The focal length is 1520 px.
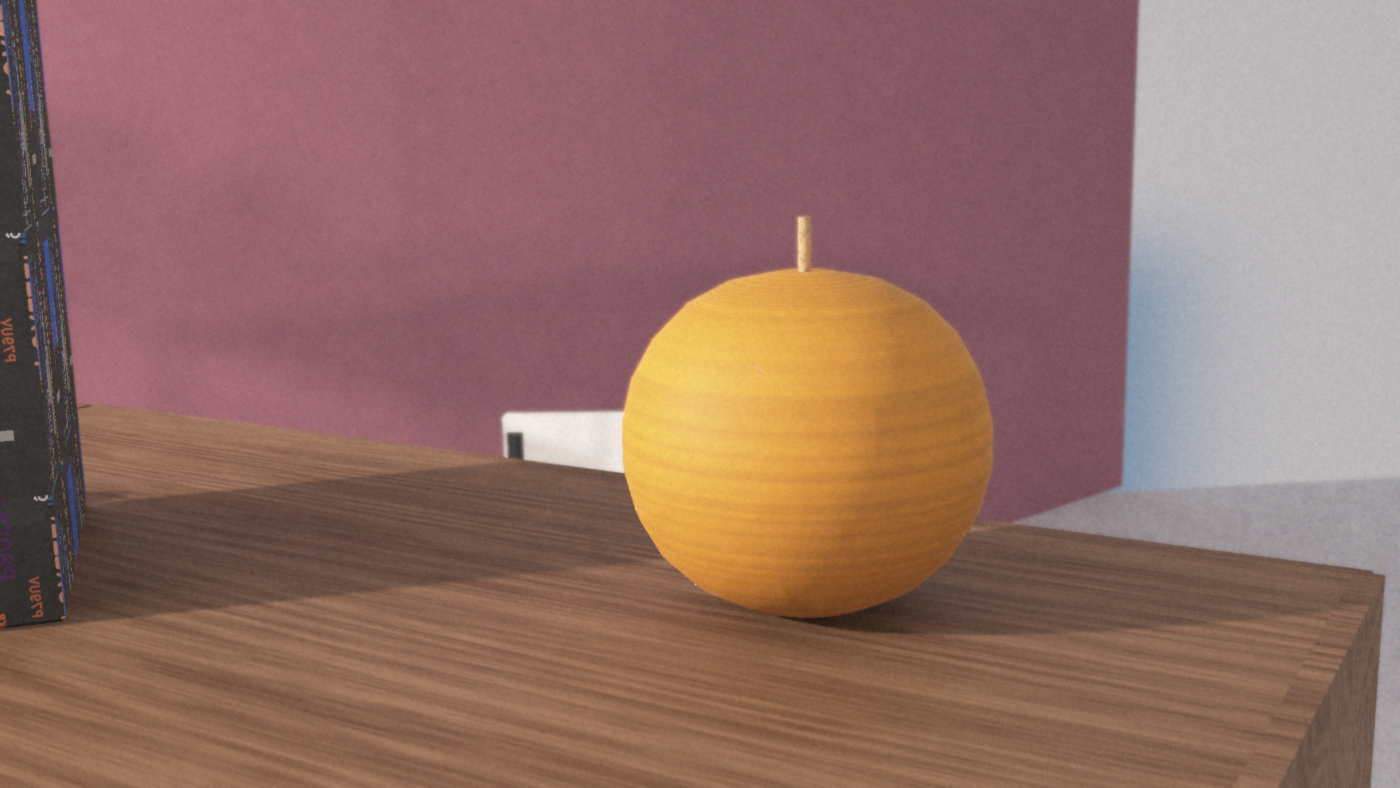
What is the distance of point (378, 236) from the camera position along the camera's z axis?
10.561 ft

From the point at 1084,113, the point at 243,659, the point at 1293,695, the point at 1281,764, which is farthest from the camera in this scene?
the point at 1084,113

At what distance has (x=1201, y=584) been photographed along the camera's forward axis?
1.003ft

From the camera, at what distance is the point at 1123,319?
5225mm

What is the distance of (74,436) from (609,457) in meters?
2.230

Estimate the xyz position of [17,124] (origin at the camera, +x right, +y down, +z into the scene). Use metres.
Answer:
(-0.128, -0.051, 0.286)

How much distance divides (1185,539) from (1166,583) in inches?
182.77

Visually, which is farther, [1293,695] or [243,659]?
[243,659]

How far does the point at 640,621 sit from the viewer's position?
291 mm

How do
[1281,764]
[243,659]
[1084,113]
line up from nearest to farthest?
1. [1281,764]
2. [243,659]
3. [1084,113]

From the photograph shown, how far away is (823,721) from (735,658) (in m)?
0.031

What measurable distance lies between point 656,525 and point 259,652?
0.076 m

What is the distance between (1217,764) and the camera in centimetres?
22.4

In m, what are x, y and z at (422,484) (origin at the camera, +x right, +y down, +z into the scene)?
(-0.073, 0.024, 0.398)

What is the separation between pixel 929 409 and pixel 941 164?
4295 mm

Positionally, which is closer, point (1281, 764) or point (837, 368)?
point (1281, 764)

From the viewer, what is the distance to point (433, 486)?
1.299 ft

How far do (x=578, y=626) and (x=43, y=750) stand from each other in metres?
0.095

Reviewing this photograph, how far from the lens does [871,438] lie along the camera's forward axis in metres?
0.259

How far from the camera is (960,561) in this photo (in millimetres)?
324

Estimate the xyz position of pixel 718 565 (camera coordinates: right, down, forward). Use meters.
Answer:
(0.003, 0.031, 0.272)

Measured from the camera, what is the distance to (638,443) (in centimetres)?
27.8
